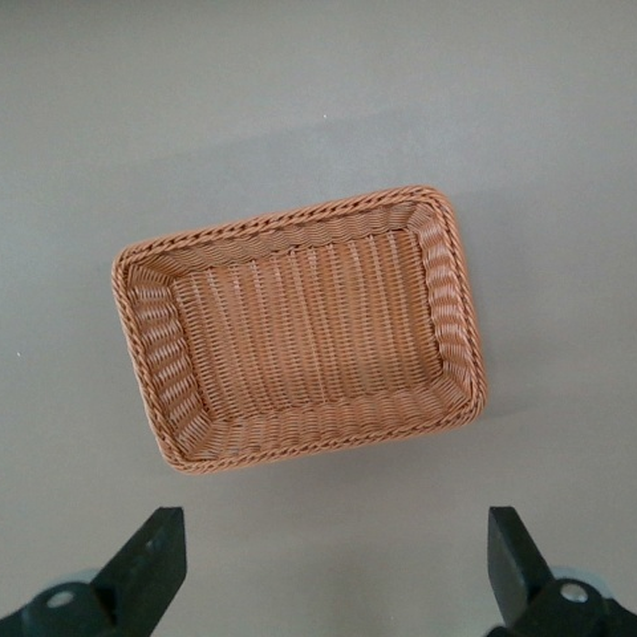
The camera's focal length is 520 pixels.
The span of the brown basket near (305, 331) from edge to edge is 240 mm.
